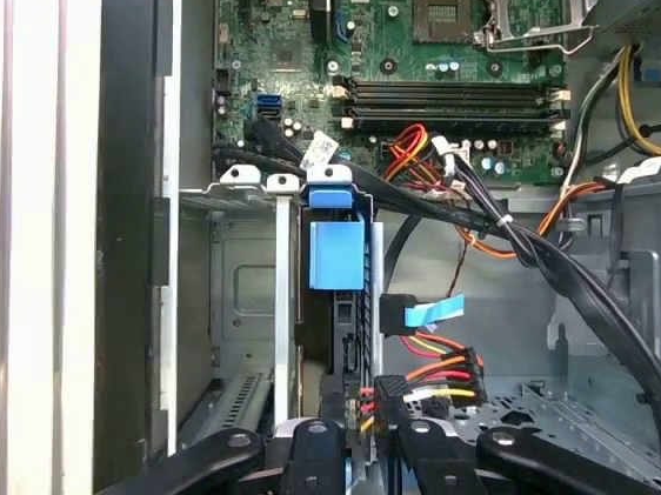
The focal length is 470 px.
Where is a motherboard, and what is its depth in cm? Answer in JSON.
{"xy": [349, 35], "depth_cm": 32.4}
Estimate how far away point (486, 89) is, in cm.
31.8
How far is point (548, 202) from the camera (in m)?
0.330
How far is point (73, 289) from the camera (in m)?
0.336
